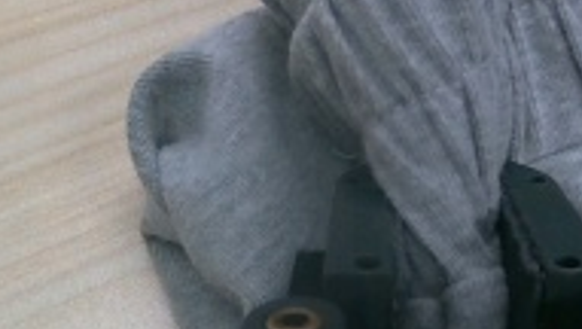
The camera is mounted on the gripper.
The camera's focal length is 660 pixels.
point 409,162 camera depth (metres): 0.090
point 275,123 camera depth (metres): 0.105
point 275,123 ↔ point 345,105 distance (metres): 0.014
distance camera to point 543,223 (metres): 0.079
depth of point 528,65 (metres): 0.110
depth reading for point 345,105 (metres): 0.096
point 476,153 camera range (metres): 0.093
